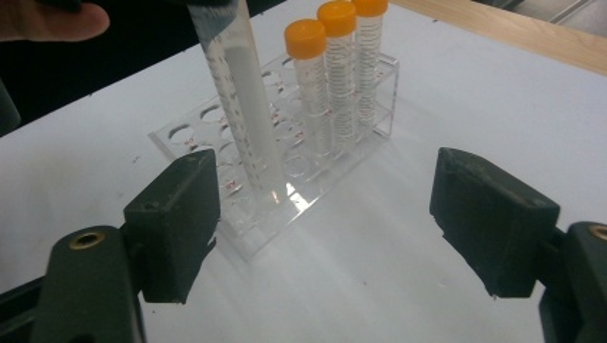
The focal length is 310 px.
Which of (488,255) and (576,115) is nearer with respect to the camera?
(488,255)

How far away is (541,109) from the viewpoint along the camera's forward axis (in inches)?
10.22

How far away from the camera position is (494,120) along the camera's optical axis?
0.851 feet

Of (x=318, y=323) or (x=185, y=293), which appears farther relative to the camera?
(x=318, y=323)

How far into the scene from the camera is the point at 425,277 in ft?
0.621

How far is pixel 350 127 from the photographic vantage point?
224mm

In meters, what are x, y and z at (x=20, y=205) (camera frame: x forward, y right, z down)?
(0.271, -0.248, 0.030)

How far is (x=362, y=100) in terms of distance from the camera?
21.8 centimetres

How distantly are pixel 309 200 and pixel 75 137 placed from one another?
26.2 cm

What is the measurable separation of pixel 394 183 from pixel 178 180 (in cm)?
18.5

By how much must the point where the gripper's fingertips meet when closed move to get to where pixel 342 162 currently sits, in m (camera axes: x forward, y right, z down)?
(0.136, 0.023, -0.014)

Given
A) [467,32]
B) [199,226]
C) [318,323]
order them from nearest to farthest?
[199,226] < [318,323] < [467,32]

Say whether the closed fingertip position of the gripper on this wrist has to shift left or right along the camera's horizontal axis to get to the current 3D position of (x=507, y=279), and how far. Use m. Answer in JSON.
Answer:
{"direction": "right", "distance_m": 0.041}

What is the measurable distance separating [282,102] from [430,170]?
0.406 ft

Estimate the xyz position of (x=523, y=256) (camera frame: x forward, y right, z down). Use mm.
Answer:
(73, 52, 20)

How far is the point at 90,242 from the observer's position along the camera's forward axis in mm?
66

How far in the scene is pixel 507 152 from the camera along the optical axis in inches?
9.37

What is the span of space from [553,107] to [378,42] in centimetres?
17.7

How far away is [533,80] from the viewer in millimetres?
282

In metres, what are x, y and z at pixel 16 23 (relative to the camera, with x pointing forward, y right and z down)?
(0.117, -0.108, -0.056)

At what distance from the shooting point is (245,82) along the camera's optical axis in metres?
0.096

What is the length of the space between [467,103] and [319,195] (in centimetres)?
16.0

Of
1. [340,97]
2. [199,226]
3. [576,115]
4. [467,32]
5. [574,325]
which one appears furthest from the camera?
[467,32]

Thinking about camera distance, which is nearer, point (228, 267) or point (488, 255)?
point (488, 255)

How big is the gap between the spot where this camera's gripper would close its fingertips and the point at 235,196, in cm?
7.4

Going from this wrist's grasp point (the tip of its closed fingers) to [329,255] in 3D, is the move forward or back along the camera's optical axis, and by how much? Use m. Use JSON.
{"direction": "forward", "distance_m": 0.094}

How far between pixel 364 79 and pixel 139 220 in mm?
176
